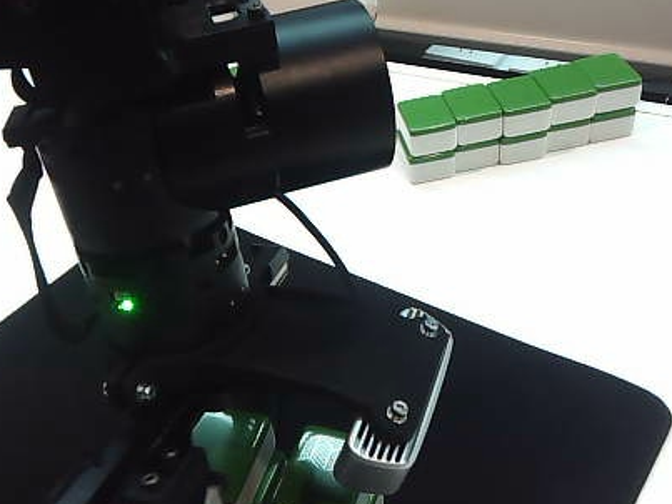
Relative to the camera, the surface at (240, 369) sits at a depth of 26 cm.
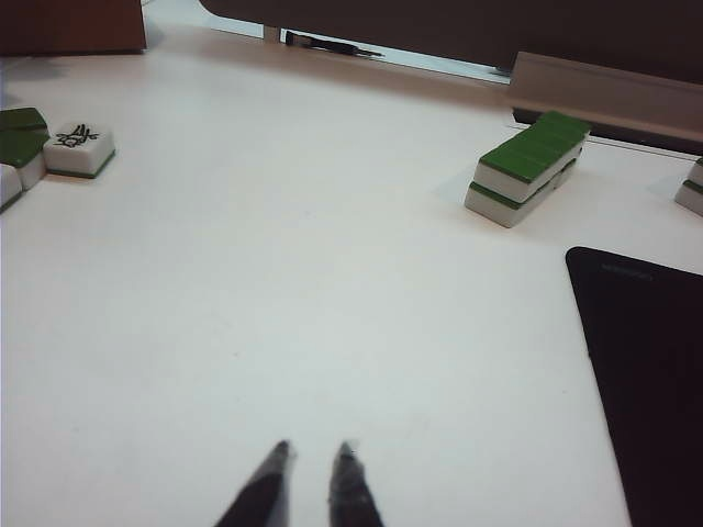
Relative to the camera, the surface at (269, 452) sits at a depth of 22 cm.
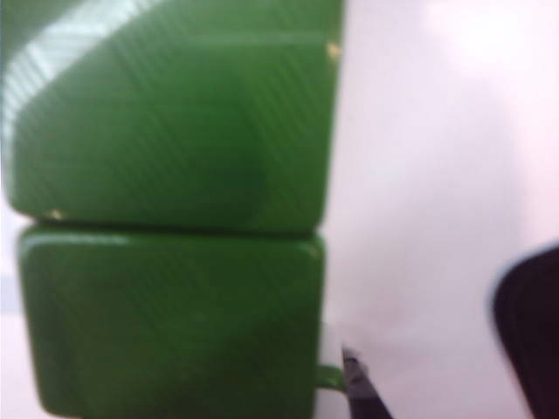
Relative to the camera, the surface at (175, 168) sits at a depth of 5 cm.
